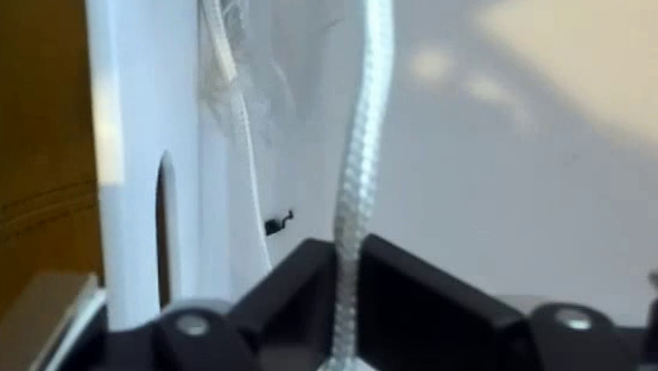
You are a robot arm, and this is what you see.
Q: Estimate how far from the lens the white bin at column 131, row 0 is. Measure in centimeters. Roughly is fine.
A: 17 centimeters
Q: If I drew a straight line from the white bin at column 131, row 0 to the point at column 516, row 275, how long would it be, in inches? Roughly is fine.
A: 9 inches
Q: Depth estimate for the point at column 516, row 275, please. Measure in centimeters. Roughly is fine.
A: 35 centimeters
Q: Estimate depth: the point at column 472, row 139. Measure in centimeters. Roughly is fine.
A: 33 centimeters
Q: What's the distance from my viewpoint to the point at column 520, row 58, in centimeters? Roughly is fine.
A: 33 centimeters
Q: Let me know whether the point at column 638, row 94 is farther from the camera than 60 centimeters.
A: no
